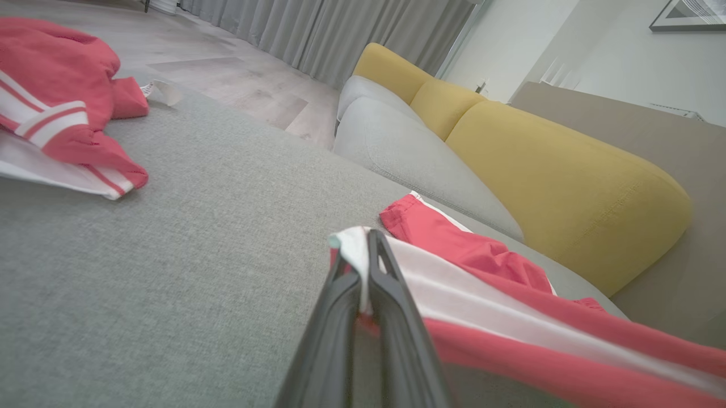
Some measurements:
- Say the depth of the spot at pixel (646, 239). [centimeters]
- Looks like 70.5 centimeters.
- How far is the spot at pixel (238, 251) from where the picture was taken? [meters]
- Its depth is about 0.193 meters.
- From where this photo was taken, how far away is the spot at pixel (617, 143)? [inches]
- Maybe 40.3 inches.
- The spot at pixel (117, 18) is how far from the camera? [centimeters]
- The camera is 168.1 centimeters from the spot at pixel (117, 18).
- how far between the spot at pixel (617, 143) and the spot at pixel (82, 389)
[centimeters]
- It comes to 147.1 centimeters.
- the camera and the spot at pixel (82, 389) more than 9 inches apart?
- No.
